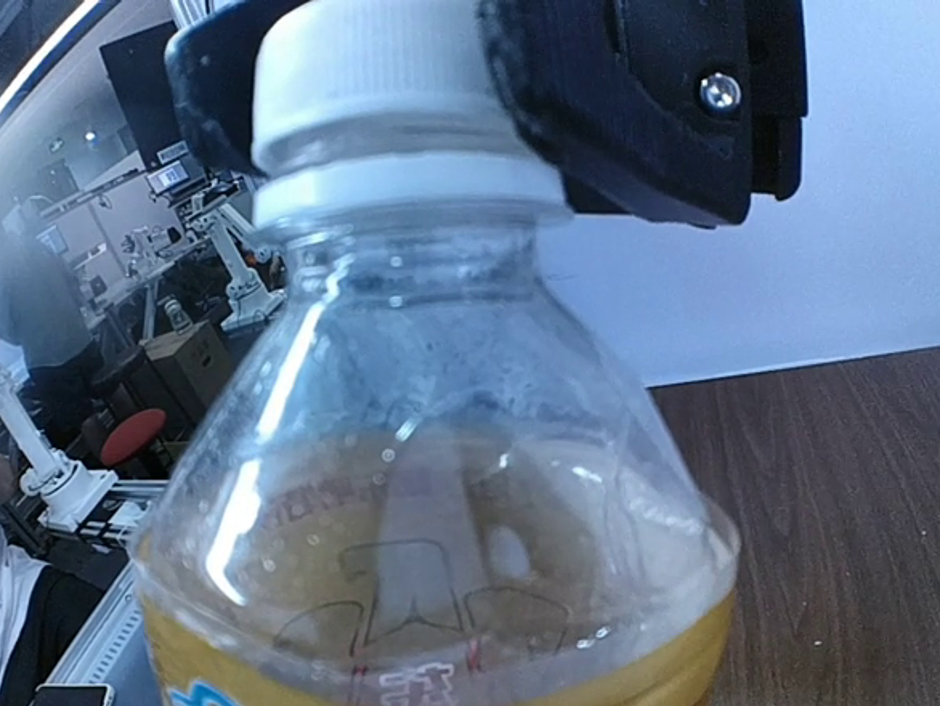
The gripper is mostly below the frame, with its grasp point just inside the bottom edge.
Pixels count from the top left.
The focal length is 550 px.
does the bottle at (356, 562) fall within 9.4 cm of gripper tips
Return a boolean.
True
